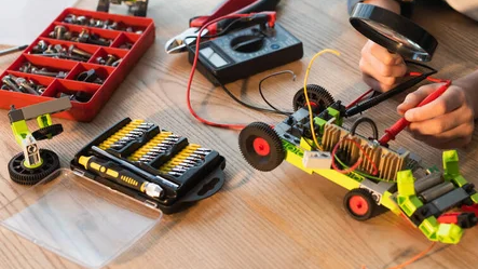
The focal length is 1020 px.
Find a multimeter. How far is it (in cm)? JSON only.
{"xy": [246, 53], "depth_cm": 110.8}
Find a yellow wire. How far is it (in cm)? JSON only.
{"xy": [305, 91], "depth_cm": 98.6}
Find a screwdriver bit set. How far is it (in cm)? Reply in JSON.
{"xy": [152, 165], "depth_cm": 95.7}
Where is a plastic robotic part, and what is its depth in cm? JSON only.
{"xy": [28, 144], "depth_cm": 94.7}
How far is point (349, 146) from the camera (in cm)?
92.9
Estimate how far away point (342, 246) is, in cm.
90.5
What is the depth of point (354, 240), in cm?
91.2
